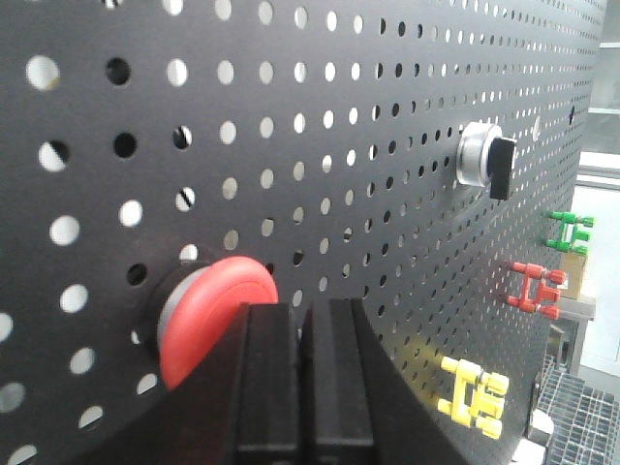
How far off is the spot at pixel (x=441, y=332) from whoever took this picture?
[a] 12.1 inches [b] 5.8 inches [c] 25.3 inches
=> a
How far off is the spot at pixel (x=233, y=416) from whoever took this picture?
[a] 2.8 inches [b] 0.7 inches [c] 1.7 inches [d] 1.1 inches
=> a
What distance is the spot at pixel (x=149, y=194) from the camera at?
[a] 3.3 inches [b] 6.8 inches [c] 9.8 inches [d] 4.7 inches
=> d
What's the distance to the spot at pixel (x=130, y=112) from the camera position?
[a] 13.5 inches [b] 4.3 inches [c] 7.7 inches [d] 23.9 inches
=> b
